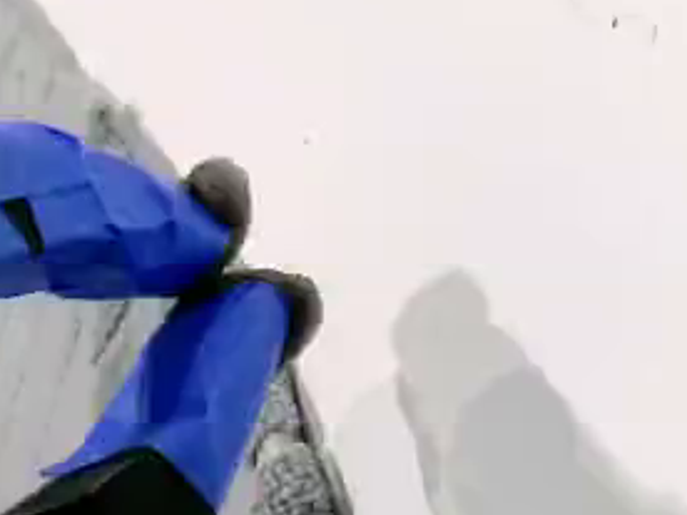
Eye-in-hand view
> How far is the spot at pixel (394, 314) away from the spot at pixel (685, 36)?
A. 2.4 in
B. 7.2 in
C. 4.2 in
A.
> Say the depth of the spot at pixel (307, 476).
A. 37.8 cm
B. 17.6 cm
B.
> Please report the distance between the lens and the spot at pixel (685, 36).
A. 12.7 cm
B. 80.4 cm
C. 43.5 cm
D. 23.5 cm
A.
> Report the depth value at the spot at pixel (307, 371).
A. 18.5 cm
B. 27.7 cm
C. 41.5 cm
A.
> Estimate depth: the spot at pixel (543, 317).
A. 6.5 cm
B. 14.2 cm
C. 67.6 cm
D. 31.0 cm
B.
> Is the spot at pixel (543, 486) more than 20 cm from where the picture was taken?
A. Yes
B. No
B.
